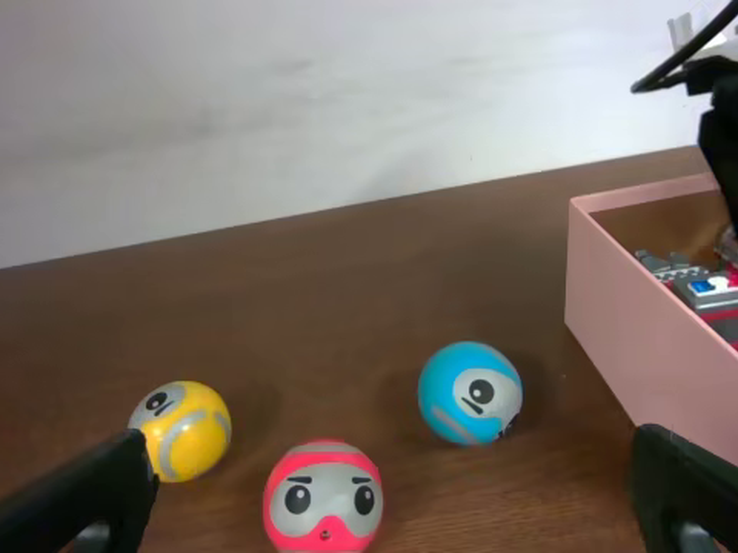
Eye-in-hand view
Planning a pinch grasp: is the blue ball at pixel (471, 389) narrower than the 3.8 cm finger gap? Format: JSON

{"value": false}

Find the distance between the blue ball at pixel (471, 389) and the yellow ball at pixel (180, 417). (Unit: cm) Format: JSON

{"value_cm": 16.1}

